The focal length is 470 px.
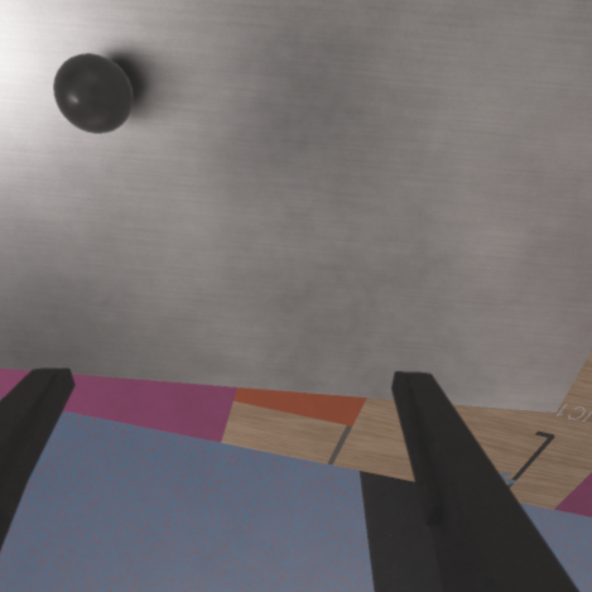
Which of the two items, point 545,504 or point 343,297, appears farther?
point 545,504

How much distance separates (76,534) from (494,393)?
6.011ft

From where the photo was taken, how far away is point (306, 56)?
0.18 meters

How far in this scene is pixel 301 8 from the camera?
171 mm

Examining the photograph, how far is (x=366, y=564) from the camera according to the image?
1.74m

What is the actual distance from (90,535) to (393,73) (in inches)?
75.61

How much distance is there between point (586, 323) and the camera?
0.25 metres

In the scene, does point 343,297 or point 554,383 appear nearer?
point 343,297

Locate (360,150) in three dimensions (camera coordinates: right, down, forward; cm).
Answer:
(2.7, -6.3, 20.0)

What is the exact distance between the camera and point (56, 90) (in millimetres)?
164

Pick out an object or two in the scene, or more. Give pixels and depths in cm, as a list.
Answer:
- ball [92,94]: 16.2 cm

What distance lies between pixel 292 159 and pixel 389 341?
11.4 cm

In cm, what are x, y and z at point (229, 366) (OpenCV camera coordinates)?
(-3.9, 4.1, 27.0)

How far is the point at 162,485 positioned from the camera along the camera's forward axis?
1.49 m

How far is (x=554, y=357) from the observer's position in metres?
0.26

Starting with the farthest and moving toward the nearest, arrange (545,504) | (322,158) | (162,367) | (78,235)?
(545,504) → (162,367) → (78,235) → (322,158)

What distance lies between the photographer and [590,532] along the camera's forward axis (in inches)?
62.91

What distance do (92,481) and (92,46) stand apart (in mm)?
1587
